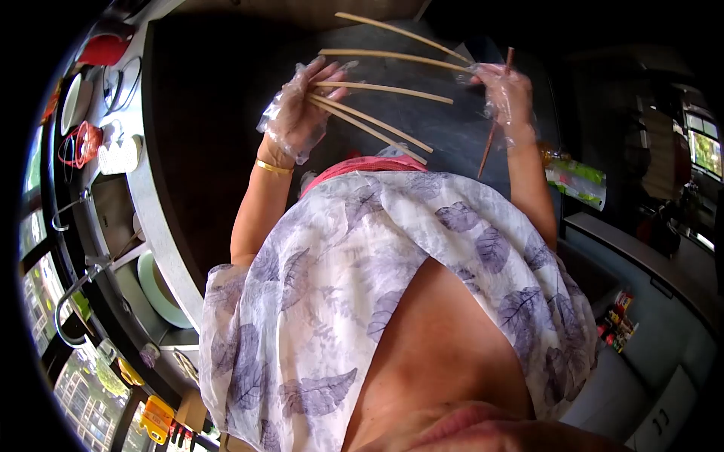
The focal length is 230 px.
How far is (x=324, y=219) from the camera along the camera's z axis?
0.663 feet

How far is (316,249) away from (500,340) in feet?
0.515

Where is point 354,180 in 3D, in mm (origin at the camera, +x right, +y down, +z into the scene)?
(-22, -59, 221)

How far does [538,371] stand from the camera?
128 mm

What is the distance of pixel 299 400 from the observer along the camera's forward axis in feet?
0.390

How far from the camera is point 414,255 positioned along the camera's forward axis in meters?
0.166

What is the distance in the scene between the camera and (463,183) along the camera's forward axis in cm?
22.7

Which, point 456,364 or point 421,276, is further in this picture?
point 421,276

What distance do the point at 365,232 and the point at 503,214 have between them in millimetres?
148

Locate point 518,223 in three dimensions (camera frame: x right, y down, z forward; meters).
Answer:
(0.147, -0.019, 0.211)

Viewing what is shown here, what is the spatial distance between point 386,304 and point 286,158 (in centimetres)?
25.3

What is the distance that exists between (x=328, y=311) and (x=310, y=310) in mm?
13

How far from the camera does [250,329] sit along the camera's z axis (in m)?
0.160

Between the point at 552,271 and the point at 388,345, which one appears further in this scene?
the point at 552,271

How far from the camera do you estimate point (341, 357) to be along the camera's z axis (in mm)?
125

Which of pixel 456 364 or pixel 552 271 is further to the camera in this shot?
pixel 552 271

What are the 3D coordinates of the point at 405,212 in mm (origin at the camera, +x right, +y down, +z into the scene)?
(23, -25, 197)

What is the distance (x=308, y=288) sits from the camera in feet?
0.509

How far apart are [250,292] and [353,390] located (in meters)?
0.130

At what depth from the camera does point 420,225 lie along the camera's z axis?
18.8cm

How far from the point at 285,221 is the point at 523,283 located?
0.221 m
